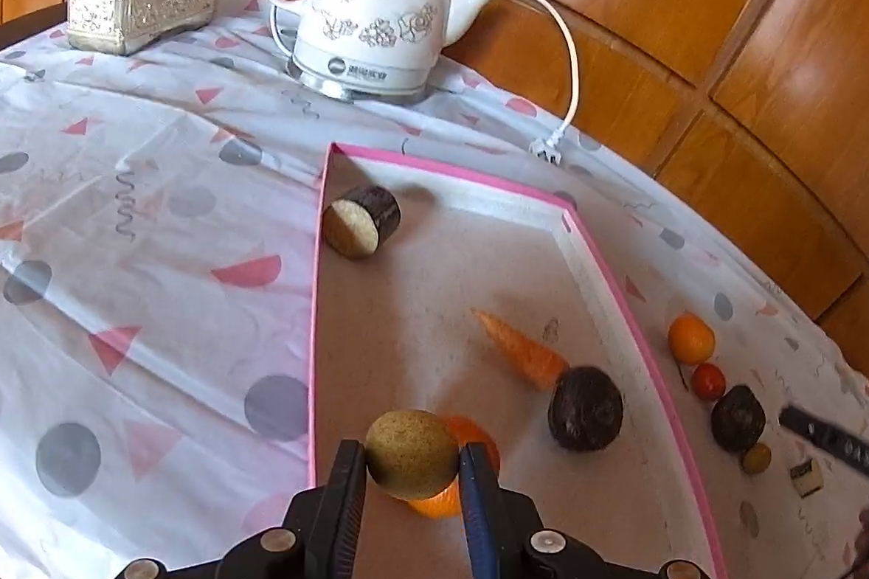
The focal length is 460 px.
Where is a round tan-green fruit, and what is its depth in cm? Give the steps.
Position in the image: (411, 448)
Edges: (409, 410), (415, 499)
Size in pixels = √((415 − 409)² + (499 − 410)²) = 89 px
Real size ≈ 2.3 cm
Depth = focal length × real size / size in pixels = 460 × 2.3 / 89 = 11.9 cm
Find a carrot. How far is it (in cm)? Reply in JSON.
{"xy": [538, 365], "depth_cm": 21.8}
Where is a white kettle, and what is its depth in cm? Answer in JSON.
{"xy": [378, 15], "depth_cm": 33.1}
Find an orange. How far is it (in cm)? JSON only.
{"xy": [690, 338], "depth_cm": 29.3}
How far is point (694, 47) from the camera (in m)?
0.363
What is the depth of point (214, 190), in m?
0.255
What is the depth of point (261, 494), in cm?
15.7
